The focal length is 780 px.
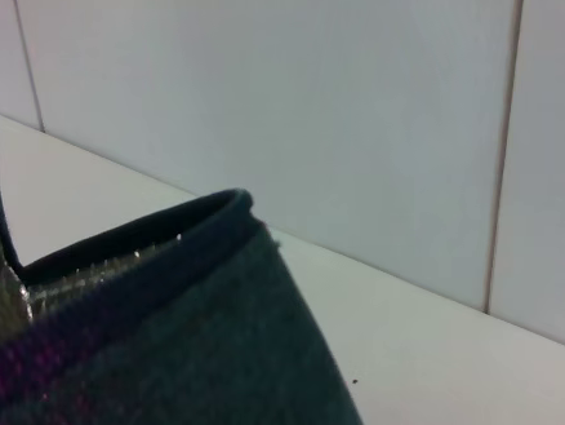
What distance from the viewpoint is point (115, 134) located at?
51.8cm

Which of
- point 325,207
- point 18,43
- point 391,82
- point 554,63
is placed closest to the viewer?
point 554,63

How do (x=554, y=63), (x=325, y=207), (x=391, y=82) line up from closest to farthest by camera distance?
(x=554, y=63) → (x=391, y=82) → (x=325, y=207)

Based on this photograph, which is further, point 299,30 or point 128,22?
point 128,22

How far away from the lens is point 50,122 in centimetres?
56.2

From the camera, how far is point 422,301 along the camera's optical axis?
395 millimetres

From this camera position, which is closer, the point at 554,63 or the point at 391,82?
the point at 554,63

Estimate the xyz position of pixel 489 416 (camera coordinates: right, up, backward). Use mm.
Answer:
(90, -88, -333)

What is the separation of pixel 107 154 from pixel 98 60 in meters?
0.07

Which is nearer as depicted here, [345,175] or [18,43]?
[345,175]

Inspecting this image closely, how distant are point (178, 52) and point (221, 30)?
0.04 meters

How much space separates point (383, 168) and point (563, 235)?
3.61 inches

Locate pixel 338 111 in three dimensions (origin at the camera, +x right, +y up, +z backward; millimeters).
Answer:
(28, 49, -384)

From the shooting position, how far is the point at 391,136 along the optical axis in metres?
0.37

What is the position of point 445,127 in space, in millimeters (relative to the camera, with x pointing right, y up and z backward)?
(73, 38, -348)

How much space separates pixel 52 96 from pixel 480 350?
1.119ft

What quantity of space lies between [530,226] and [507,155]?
1.33 inches

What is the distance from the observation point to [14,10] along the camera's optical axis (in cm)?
53.2

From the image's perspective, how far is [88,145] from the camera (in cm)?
54.5

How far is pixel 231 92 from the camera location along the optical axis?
0.43m

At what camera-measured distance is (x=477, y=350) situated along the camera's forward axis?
0.36m

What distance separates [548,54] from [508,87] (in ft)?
0.07

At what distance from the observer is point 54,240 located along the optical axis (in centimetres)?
47.0
